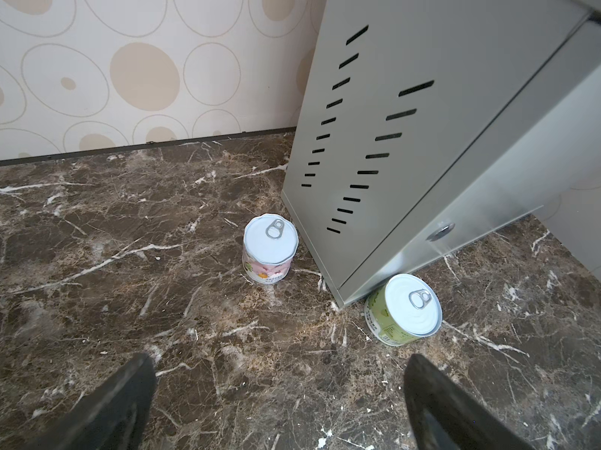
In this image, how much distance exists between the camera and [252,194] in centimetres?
44.7

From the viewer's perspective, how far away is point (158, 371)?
280mm

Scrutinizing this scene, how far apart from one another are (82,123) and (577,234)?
39.83 inches

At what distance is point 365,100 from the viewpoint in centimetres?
23.4

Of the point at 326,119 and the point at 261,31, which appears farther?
the point at 261,31

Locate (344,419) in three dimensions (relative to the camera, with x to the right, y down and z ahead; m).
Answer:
(0.050, 0.214, 0.303)

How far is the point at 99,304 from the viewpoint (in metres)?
0.299

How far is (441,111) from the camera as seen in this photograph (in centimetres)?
18.0

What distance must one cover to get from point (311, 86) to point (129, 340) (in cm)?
35.7

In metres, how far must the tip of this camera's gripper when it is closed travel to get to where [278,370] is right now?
0.248

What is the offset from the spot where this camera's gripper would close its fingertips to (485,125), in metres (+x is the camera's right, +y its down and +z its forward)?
(0.118, -0.106, 0.067)

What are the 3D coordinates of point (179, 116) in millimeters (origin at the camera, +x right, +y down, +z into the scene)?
(-238, -199, 473)

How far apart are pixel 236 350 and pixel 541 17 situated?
14.08 inches

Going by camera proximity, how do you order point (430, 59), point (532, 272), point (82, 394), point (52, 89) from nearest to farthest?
1. point (430, 59)
2. point (82, 394)
3. point (52, 89)
4. point (532, 272)

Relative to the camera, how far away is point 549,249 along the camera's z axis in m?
0.541

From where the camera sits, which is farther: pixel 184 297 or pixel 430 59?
pixel 184 297

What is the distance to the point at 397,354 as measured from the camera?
35.9 cm

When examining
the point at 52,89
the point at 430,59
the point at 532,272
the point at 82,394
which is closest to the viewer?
the point at 430,59

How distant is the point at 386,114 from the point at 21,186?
0.521 meters

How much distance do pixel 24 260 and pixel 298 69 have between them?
1.764ft

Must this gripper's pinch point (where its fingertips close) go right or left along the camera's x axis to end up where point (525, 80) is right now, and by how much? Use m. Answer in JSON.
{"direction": "right", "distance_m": 0.123}

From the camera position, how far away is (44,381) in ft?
0.815

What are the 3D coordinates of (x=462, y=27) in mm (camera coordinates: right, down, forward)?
(94, -109, 156)

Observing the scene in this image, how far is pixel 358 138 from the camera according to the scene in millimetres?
253

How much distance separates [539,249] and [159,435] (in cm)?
69.3

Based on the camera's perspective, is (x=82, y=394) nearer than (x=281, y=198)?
Yes

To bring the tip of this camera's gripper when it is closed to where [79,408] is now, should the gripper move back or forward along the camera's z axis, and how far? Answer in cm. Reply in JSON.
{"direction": "back", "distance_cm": 3.1}
